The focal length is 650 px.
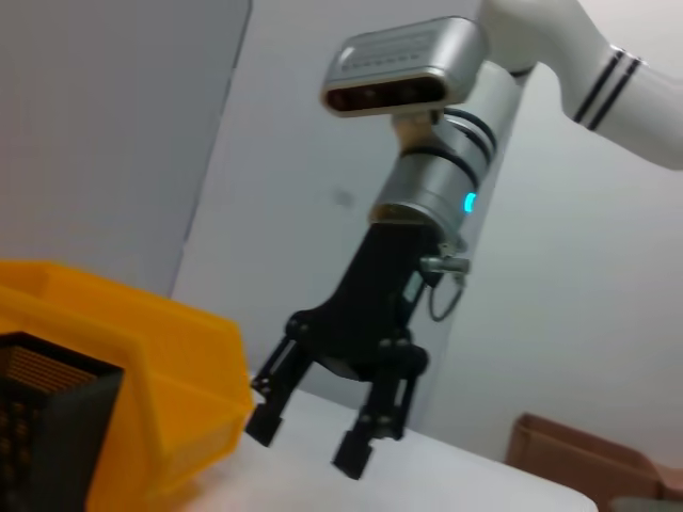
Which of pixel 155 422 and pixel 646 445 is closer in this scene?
pixel 155 422

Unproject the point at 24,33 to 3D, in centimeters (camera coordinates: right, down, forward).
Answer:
(-26.3, -19.2, 55.6)

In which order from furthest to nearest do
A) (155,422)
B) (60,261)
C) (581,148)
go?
(581,148), (60,261), (155,422)

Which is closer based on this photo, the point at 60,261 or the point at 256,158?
the point at 60,261

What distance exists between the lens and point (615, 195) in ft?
8.274

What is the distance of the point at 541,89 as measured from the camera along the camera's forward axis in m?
2.535

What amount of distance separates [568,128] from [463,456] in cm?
206.5

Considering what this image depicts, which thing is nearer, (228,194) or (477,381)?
(228,194)

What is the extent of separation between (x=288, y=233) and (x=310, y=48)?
0.856ft

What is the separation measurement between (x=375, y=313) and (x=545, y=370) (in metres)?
2.409

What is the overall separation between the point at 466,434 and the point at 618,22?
166.9 centimetres

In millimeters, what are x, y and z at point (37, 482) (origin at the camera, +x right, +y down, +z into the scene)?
(-141, 106, 312)

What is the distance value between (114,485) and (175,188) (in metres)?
0.527

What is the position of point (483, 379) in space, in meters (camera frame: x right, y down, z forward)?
(0.605, 0.486, 2.643)

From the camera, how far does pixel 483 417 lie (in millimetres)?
2642

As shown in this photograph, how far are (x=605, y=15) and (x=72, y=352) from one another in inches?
98.48

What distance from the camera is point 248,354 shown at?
923 mm

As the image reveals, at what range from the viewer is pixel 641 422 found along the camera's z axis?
2.599 metres

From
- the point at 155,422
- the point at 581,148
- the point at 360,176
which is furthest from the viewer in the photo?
the point at 581,148

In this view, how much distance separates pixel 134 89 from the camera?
72.6cm

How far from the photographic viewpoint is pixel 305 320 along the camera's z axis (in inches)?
16.01

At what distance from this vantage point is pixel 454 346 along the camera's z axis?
2.654m

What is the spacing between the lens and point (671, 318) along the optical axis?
2559mm
